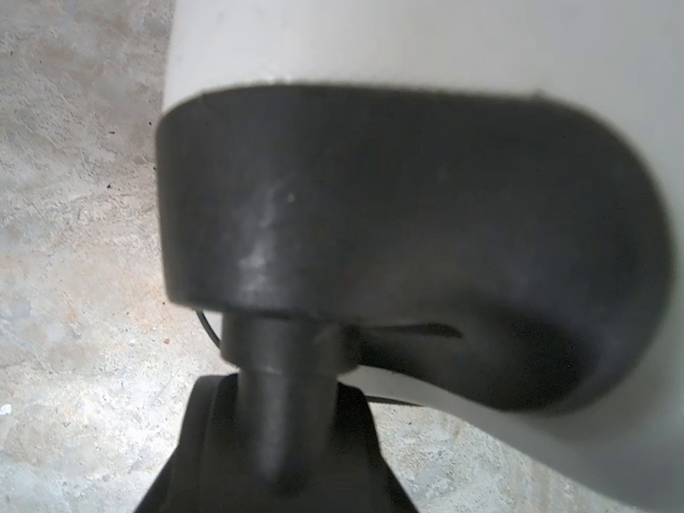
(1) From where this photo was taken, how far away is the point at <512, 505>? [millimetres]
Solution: Approximately 295 millimetres.
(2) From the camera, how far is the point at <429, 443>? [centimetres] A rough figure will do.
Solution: Approximately 28 centimetres.
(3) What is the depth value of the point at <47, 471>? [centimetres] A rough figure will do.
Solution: Approximately 21 centimetres.
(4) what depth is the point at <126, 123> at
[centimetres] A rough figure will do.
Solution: Approximately 23 centimetres.
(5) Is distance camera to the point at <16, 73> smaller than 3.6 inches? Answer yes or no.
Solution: No.
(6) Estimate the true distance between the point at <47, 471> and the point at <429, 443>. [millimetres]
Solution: Approximately 274 millimetres.
